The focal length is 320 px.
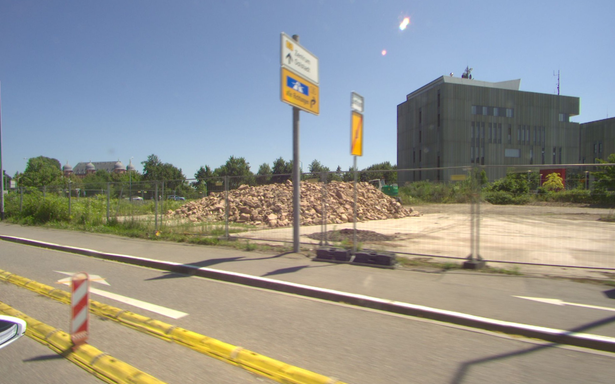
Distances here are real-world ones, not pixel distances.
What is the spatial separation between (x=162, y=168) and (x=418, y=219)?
6629 cm

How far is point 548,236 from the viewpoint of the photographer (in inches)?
455

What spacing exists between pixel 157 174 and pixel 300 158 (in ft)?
238

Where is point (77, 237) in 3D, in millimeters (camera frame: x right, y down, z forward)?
(-8463, 1629, 11675)

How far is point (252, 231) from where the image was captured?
12.9m

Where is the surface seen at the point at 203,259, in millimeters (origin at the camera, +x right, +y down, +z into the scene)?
(-2483, 1552, 7553)

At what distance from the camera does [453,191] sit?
46.2m

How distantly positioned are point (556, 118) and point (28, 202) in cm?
9437

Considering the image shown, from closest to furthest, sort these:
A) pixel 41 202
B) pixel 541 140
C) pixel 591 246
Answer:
pixel 591 246 → pixel 41 202 → pixel 541 140

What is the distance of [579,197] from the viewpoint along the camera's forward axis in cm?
3842

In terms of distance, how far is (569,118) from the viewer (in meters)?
75.0

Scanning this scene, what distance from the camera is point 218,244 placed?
375 inches

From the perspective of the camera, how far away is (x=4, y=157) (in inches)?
770

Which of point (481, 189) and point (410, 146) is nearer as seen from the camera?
point (481, 189)

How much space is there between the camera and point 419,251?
8523 millimetres

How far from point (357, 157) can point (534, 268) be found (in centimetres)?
428

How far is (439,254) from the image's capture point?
809cm

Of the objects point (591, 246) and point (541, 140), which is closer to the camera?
point (591, 246)

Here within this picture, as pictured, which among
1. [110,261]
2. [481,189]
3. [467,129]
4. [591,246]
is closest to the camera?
[481,189]

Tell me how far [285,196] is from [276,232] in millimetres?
5170

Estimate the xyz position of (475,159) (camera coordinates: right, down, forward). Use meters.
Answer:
(35.79, -6.69, 67.91)

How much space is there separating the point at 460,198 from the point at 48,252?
4510cm

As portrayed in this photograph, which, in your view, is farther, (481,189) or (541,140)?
(541,140)
